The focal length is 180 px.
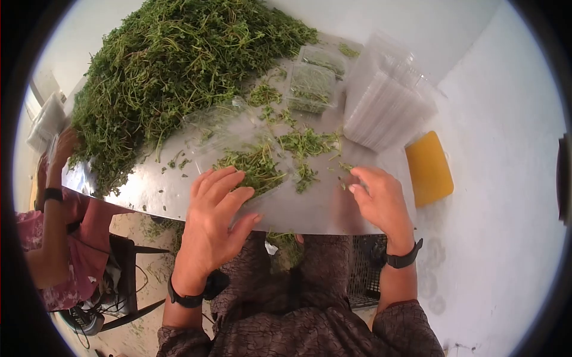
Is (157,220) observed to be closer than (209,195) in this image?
No

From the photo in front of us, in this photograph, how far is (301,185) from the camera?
1.015ft

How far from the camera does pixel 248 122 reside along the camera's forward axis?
0.340 metres

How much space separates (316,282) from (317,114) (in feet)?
1.349

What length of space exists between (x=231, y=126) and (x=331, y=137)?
0.201 metres

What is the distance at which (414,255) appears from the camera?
0.226 m

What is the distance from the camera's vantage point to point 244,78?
0.386 metres

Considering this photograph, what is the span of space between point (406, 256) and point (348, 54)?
0.629 metres

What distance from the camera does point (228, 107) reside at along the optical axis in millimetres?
339

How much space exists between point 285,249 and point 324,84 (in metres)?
0.847

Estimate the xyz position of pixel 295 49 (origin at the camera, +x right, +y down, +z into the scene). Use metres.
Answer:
(0.007, -0.395, 0.457)

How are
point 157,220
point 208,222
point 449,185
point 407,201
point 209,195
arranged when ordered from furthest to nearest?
point 157,220 → point 449,185 → point 407,201 → point 209,195 → point 208,222

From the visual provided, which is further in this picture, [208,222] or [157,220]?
[157,220]

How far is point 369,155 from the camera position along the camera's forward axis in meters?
0.391

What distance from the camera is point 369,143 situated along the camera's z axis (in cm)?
35.0

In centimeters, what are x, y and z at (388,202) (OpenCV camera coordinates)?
(13.4, 3.4, 23.2)

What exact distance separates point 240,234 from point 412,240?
25.0 cm

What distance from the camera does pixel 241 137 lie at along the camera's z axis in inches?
12.89

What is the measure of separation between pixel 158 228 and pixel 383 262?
110.1 cm

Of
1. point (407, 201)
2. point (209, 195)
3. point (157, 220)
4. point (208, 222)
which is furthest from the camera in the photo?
point (157, 220)

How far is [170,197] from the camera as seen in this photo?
0.853 ft

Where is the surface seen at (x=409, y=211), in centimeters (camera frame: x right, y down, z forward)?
(25.5, 7.1, 33.6)
